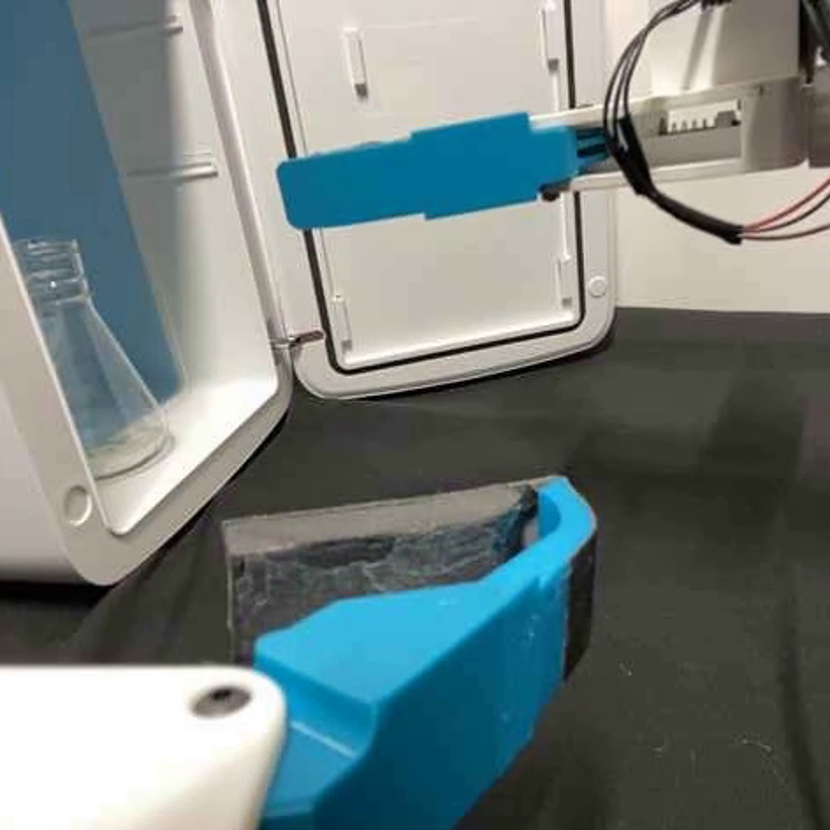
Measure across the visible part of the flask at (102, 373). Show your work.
Real size ≈ 13.9 cm
Opposite edges: (57, 240), (135, 466)
Apparent size = √((135 - 57)² + (466 - 240)²) = 239 px
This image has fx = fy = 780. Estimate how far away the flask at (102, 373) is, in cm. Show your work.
Distance from the camera = focal length · real size / apparent size = 780 · 13.9 / 239 = 45.4 cm
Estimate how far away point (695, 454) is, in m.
0.480
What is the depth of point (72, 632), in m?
0.389
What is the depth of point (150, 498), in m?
0.457
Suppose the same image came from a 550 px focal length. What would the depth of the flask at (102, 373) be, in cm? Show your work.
Distance from the camera = focal length · real size / apparent size = 550 · 13.9 / 239 = 32.0 cm
